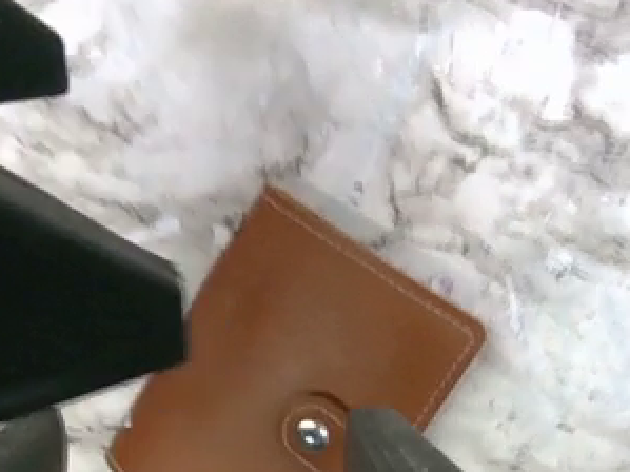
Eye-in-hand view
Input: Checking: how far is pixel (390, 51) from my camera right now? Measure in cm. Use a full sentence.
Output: The image puts pixel (390, 51) at a depth of 27.2 centimetres.
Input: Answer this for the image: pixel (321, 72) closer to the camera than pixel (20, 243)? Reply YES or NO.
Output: NO
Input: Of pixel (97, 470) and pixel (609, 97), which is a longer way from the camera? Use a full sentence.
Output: Looking at pixel (97, 470) and pixel (609, 97), the one further back is pixel (97, 470).
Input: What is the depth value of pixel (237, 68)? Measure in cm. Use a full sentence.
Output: The estimated depth of pixel (237, 68) from the camera is 28.5 centimetres.
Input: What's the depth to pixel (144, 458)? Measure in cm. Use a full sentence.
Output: The range from the camera to pixel (144, 458) is 27.8 centimetres.
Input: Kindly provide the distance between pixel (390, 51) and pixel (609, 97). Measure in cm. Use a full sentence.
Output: The straight-line distance between pixel (390, 51) and pixel (609, 97) is 6.2 centimetres.
